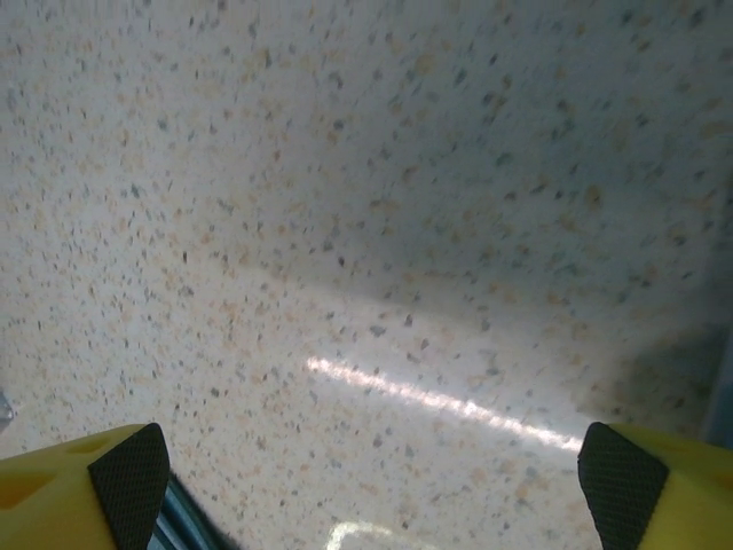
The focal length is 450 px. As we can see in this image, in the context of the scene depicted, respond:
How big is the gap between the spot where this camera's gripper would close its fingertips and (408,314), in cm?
3.6

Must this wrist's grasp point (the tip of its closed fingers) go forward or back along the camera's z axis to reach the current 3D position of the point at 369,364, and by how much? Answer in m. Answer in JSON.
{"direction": "forward", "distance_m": 0.033}

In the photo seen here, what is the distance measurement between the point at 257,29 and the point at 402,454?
0.404ft

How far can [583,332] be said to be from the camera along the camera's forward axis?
99 millimetres

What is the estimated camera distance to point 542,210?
0.319ft

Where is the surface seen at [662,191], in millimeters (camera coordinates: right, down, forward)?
(58, -17, 87)

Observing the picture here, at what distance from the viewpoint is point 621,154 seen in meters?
0.09

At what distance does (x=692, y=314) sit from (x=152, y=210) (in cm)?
15.4

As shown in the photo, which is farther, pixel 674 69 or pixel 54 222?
pixel 54 222

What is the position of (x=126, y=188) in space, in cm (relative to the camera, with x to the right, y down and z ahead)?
(-8.3, -3.1, 15.4)

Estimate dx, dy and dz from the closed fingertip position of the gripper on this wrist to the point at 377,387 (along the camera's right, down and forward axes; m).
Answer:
(0.001, -0.004, 0.034)

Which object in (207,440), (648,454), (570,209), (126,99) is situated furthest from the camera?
(207,440)

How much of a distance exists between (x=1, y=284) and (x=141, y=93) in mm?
133

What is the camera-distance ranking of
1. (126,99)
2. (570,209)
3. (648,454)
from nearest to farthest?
(648,454)
(570,209)
(126,99)

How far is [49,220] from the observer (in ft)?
0.58

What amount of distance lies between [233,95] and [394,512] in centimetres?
13.1

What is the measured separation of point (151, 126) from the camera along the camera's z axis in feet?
0.47

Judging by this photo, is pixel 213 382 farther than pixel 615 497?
Yes

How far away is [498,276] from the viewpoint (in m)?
0.10

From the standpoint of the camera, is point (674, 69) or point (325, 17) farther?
point (325, 17)

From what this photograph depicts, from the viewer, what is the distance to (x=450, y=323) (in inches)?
4.43

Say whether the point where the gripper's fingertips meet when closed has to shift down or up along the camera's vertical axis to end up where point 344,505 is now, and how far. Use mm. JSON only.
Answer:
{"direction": "down", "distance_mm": 38}

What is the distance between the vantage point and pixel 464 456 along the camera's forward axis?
4.70 inches

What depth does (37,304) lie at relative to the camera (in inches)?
7.72

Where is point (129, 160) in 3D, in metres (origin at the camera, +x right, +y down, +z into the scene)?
(-0.080, -0.040, 0.150)

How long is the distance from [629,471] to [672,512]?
0.036 feet

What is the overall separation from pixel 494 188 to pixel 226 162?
0.257ft
